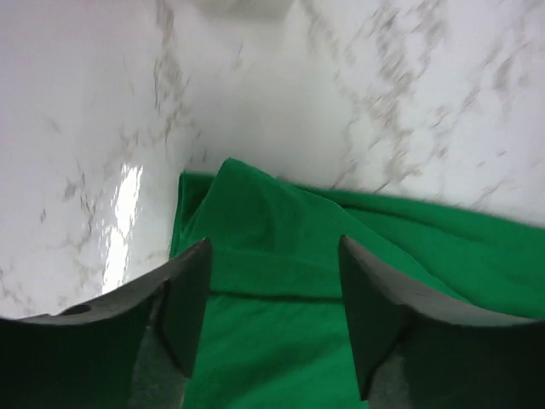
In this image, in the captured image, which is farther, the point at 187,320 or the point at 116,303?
the point at 187,320

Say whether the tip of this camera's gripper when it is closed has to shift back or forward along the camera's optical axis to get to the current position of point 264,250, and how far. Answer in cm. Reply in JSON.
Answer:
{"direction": "forward", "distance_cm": 8.4}

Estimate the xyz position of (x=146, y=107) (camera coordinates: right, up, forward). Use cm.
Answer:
(-8.1, 6.1, 20.6)

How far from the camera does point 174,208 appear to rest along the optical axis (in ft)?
0.715

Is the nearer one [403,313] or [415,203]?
[403,313]

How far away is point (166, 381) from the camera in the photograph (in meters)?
0.092

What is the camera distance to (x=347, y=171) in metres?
0.246

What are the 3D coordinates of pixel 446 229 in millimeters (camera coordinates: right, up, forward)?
(139, -19, 271)

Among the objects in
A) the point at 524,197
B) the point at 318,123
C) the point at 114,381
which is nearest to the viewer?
the point at 114,381

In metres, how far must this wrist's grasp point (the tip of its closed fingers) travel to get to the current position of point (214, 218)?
0.081

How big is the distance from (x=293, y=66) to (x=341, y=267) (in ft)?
0.482

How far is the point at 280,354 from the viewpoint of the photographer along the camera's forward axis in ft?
0.799

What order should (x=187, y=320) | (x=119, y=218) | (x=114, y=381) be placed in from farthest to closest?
(x=119, y=218) > (x=187, y=320) > (x=114, y=381)

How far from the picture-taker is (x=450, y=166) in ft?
0.879

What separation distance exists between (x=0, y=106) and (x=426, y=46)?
28.4 centimetres

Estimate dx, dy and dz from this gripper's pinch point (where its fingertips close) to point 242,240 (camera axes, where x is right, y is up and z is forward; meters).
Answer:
(-0.022, -0.005, 0.079)

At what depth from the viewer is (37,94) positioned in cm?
19.0

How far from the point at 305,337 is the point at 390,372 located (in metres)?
0.172

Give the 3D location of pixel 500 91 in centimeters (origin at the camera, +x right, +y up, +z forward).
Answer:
(18.4, 9.4, 27.1)

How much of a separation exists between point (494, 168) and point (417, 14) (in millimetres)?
140

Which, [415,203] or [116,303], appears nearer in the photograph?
[116,303]

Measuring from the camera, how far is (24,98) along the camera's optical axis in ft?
0.620

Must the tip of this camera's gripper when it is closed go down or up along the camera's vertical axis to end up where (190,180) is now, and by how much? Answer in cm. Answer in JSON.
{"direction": "up", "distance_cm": 3.5}

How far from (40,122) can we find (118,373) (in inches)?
7.30

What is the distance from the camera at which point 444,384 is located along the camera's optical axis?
0.200ft

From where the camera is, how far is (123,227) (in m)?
0.211
